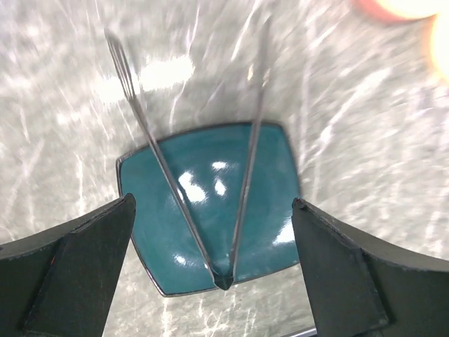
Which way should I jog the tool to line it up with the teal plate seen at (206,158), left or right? Confirmed: left.
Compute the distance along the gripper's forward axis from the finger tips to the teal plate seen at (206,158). Something like 10 cm.
